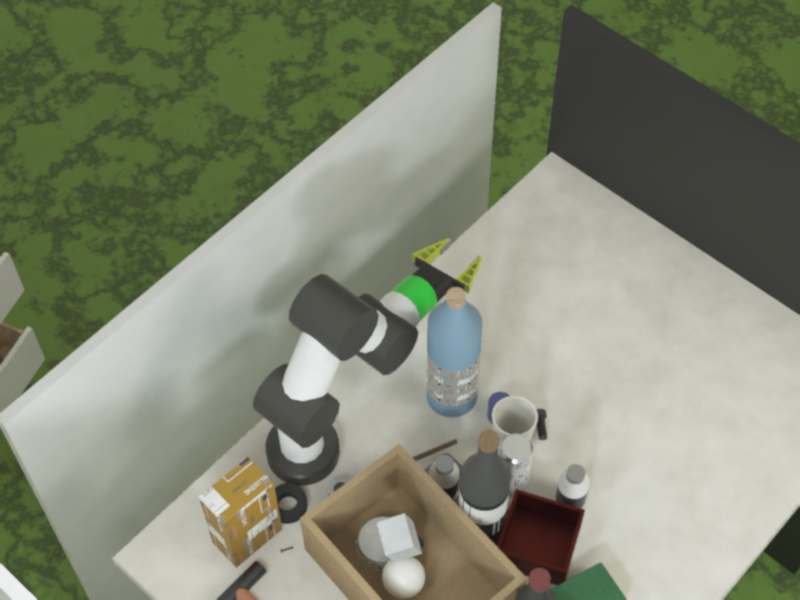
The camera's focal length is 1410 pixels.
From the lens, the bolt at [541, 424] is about 7.8 feet away.
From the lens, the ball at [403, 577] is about 7.1 feet away.
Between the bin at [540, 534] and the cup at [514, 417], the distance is 0.7 feet.
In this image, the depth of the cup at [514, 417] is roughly 7.7 feet.
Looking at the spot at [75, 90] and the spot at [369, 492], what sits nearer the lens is the spot at [369, 492].
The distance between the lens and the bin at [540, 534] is 7.5 feet.
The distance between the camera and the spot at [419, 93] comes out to 8.3 feet.
